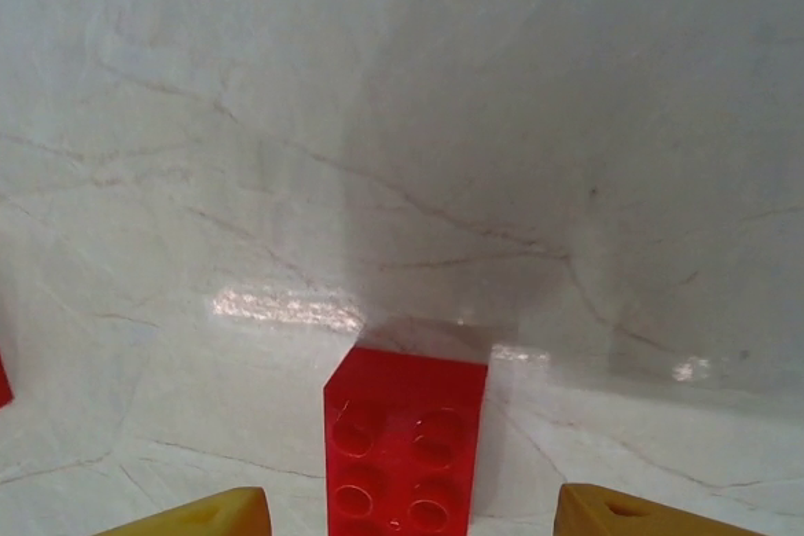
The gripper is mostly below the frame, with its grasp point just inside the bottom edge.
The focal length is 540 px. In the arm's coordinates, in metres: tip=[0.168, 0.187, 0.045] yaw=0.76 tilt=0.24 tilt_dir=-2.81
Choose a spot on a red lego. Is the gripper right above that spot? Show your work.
Red lego: pixel (403, 412)
Going straight down, the gripper lands at: (426, 464)
Offset right in the image ~ -0.004 m
Offset up in the image ~ 0.010 m
Image right, in the arm's axes = (cos(yaw), sin(yaw)) = (cos(0.76), sin(0.76)) = (0.725, 0.689)
Image up, in the arm's axes = (-sin(yaw), cos(yaw)) = (-0.689, 0.725)
Move = offset right * image right + offset up * image up = -0.004 * (0.725, 0.689) + 0.010 * (-0.689, 0.725) = (-0.010, 0.004) m
Target = tip + move = (0.168, 0.187) + (-0.010, 0.004) = (0.158, 0.191) m
Distance to move = sqrt((-0.010)**2 + 0.004**2) = 0.011 m
Lined up (within 0.02 m)? 0.011 < 0.02, so yes
